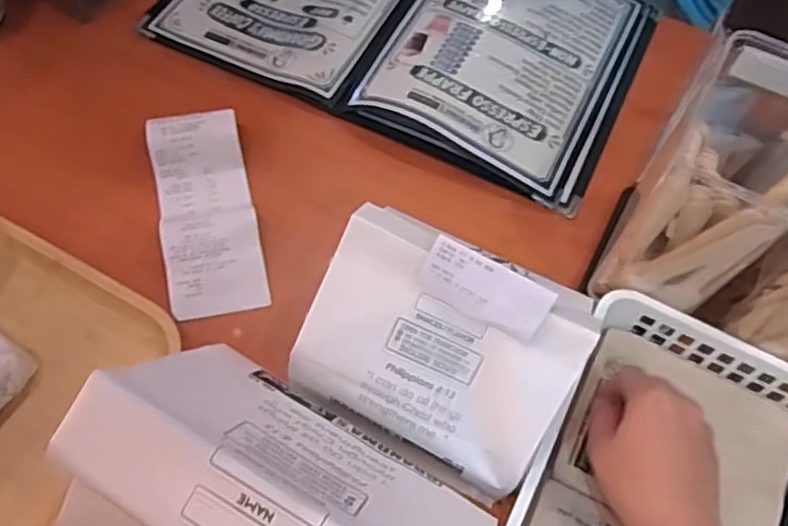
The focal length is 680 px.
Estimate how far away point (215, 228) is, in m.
0.568
